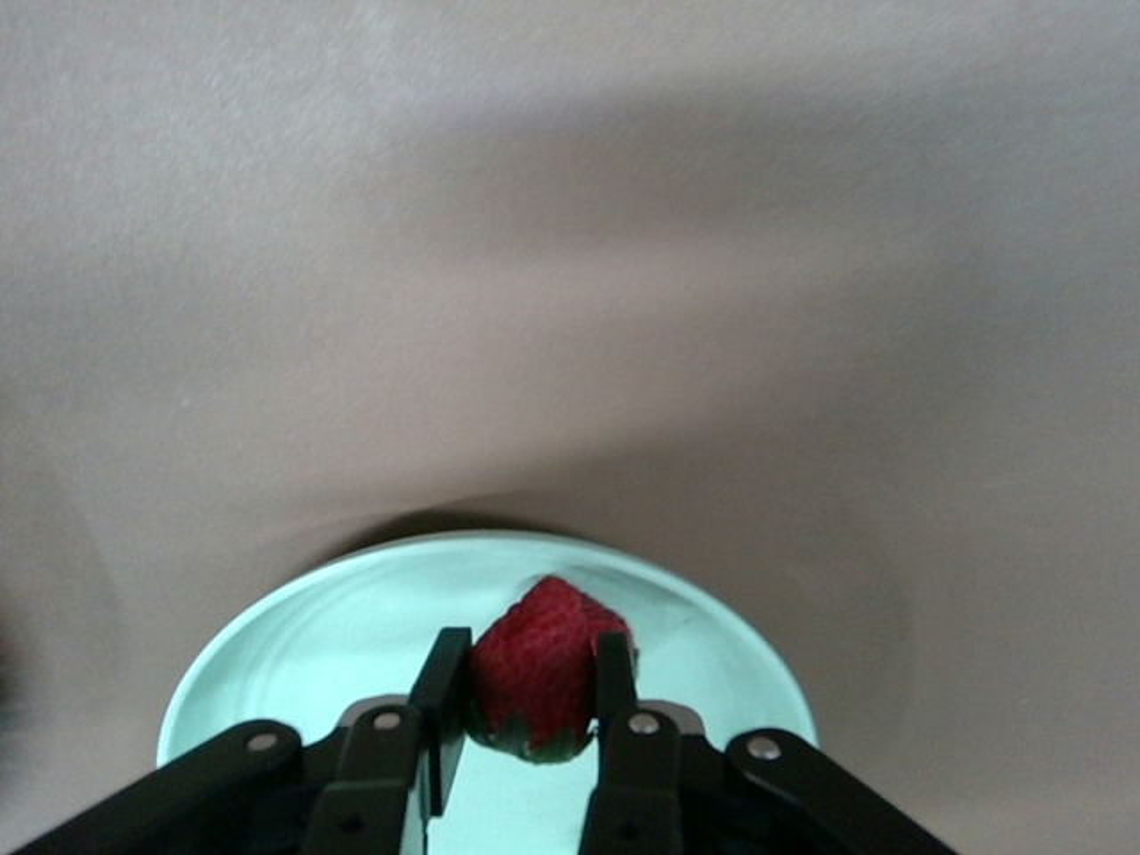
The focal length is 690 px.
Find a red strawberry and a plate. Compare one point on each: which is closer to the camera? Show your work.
Red strawberry: pixel (531, 663), depth ~ 14.4 cm
Plate: pixel (342, 636), depth ~ 20.9 cm
Depths: 14.4 < 20.9
Closer to the camera: red strawberry
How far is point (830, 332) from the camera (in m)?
0.18
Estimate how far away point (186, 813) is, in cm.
9.3
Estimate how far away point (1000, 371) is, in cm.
18.8
